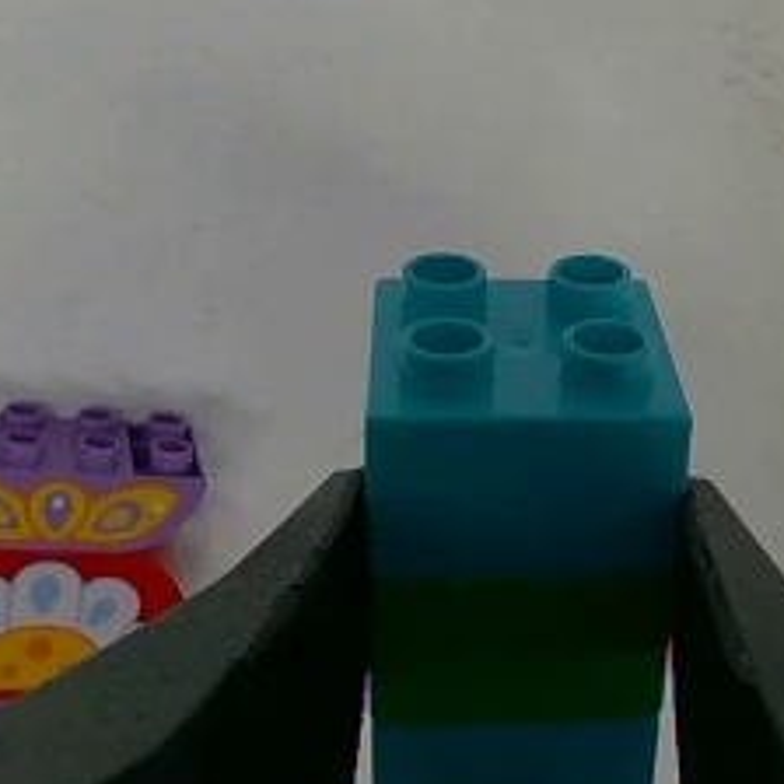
The breadth of the teal lego at pixel (526, 404) is about 31 mm.
A string stretched from the teal lego at pixel (526, 404) to the green brick at pixel (540, 649) would measure 28 mm.
Measured from the camera, the green brick is 142 mm away.
